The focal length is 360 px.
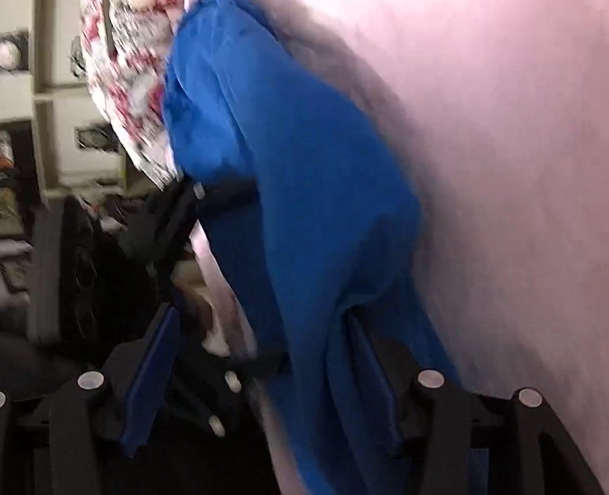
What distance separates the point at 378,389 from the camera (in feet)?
0.283

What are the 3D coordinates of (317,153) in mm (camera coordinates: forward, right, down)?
(131, 5, -35)

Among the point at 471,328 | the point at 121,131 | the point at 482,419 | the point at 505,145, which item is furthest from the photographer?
the point at 121,131

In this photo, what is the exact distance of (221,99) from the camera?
22.7cm

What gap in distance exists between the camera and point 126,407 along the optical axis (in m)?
0.069

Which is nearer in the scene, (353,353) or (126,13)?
(353,353)

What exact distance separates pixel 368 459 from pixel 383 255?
7.4 cm

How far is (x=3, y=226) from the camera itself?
2.608 m

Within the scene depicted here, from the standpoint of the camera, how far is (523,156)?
9.7 cm

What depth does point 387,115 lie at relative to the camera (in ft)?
0.487

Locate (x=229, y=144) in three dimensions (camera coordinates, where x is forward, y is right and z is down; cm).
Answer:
(23.3, -5.1, -7.1)

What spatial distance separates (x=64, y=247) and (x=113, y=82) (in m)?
0.488

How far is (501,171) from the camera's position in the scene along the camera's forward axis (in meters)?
0.105

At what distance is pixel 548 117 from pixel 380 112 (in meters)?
0.081

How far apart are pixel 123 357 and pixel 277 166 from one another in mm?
90

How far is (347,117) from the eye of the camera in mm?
130

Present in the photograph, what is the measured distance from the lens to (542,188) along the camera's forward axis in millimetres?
93

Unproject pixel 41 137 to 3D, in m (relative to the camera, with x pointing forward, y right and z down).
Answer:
(2.260, -2.168, -0.889)

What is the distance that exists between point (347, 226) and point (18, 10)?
3.014 metres

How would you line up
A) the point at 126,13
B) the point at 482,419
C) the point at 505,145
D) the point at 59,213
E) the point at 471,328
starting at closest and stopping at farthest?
the point at 482,419, the point at 505,145, the point at 471,328, the point at 59,213, the point at 126,13

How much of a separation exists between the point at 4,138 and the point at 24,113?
316 mm

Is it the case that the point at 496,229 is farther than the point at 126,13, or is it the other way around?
the point at 126,13

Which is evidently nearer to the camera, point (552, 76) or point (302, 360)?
point (552, 76)
